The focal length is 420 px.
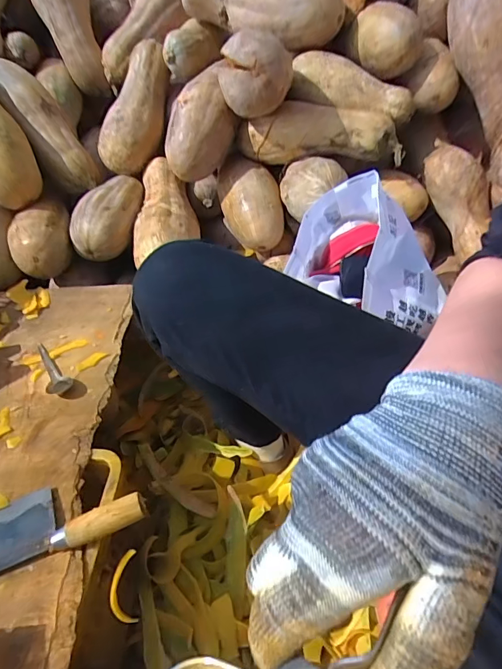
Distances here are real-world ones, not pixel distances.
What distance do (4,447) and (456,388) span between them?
590 mm

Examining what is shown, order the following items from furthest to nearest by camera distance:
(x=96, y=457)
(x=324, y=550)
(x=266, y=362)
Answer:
1. (x=96, y=457)
2. (x=266, y=362)
3. (x=324, y=550)

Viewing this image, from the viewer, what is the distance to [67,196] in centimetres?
97.3

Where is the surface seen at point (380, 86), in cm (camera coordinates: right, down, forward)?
(26.8, -51.3, 86.3)

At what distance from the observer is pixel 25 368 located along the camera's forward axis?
0.694m

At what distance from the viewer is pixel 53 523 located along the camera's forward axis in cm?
48.0

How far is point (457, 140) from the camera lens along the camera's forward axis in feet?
3.408

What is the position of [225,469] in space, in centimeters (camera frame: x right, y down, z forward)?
(-4.4, 22.8, 70.2)

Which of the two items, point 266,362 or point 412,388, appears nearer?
point 412,388

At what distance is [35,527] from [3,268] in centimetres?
62.6

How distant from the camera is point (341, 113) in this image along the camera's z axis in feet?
2.767

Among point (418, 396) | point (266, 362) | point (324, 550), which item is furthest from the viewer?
point (266, 362)

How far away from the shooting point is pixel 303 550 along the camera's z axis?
16.3 centimetres

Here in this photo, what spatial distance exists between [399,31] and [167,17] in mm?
666

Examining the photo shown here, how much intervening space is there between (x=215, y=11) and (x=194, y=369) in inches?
33.69

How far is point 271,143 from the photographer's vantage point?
2.883 ft

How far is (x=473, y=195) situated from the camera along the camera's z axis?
872mm

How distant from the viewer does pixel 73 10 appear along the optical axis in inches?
40.18

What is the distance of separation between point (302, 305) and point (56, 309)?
584mm

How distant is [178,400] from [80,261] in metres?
0.368

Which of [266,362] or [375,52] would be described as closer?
[266,362]

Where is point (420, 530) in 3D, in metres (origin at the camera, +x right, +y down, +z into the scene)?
(0.062, 0.072, 0.154)

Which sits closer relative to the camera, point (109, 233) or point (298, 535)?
point (298, 535)
